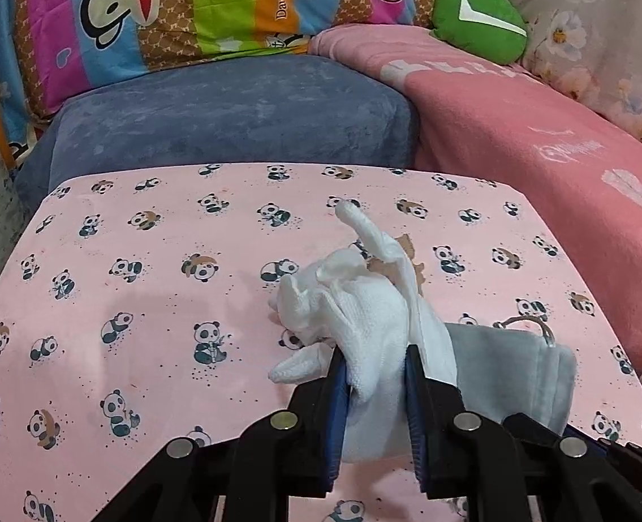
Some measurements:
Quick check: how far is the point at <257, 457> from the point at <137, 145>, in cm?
49.7cm

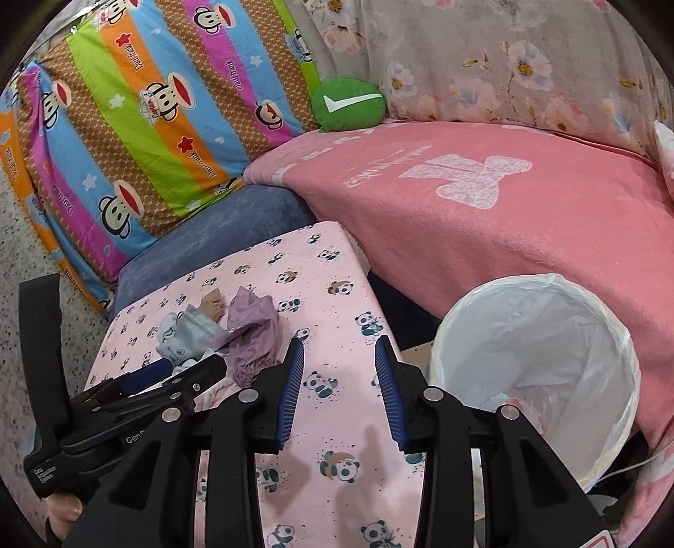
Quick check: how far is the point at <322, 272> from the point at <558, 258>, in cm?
33.3cm

